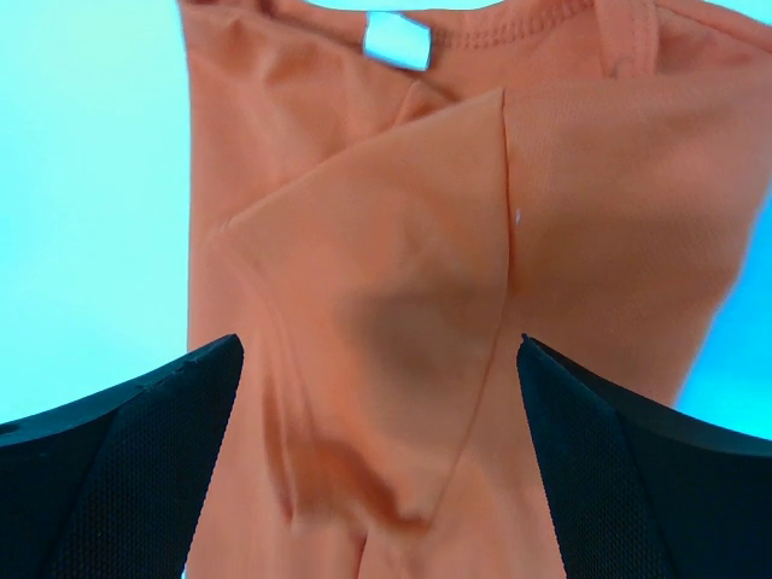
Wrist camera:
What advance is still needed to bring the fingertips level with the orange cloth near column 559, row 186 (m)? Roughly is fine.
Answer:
0.04
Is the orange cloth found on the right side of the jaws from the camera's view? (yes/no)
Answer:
yes
